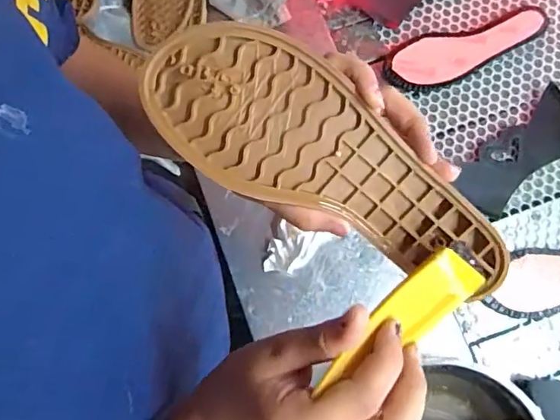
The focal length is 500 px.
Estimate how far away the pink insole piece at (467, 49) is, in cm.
70.7
